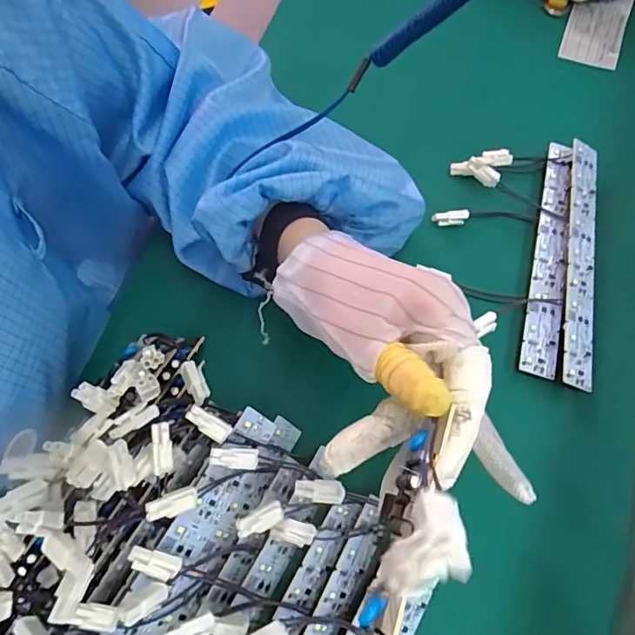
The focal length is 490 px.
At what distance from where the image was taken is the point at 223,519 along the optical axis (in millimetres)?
274

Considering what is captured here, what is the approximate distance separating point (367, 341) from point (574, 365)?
17.5 cm

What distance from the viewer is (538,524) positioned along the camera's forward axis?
30.9 centimetres

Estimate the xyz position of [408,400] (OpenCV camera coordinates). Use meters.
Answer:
(0.035, 0.032, 0.188)

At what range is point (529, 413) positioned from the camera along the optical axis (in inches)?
12.36

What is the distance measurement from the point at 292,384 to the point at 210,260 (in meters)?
0.098

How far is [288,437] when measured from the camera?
30.3 centimetres

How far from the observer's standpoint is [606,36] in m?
0.436

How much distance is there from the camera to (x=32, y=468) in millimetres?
226

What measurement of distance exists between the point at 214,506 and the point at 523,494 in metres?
0.160

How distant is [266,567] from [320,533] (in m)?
0.037

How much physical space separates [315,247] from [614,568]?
26.0 centimetres

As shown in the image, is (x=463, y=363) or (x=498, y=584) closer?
(x=463, y=363)

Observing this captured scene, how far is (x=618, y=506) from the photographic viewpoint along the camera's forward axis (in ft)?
0.960

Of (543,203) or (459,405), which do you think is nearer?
(459,405)

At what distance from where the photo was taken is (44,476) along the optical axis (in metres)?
0.228

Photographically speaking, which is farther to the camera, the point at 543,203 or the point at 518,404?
the point at 543,203

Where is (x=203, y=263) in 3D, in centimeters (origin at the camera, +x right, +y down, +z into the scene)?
(-7.5, -3.6, 32.0)

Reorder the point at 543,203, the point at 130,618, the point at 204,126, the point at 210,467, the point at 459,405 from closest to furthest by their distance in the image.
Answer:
1. the point at 459,405
2. the point at 130,618
3. the point at 210,467
4. the point at 204,126
5. the point at 543,203

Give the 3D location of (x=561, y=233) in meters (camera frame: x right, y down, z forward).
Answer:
(0.177, -0.061, 0.353)

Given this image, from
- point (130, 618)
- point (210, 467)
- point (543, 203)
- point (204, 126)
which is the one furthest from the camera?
point (543, 203)

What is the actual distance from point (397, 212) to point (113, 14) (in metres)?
0.199

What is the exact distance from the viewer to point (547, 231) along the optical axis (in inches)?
13.89
